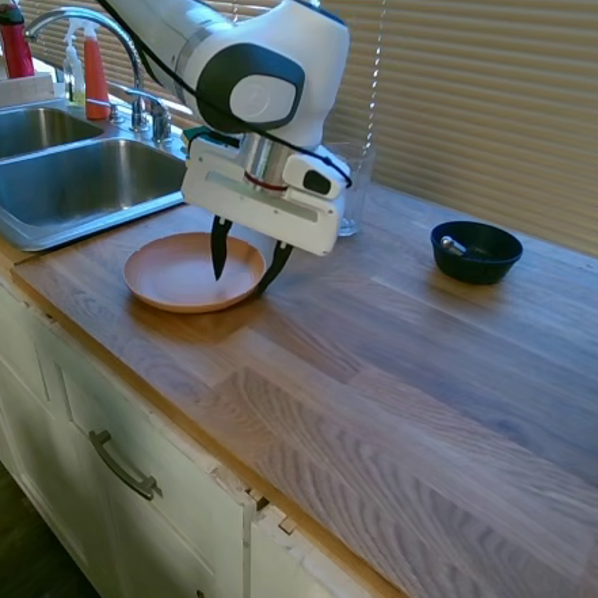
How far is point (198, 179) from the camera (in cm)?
63.6
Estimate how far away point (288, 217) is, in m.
0.618
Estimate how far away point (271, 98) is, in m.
0.489
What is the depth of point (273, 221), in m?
0.627
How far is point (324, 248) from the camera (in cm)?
61.8
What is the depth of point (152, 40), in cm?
53.2
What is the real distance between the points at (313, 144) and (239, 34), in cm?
14.4
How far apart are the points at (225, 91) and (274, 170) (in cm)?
12.4
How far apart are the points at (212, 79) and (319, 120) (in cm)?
13.8
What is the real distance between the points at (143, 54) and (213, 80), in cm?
13.4
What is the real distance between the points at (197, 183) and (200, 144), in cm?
4.6
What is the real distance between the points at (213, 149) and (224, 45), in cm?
17.1
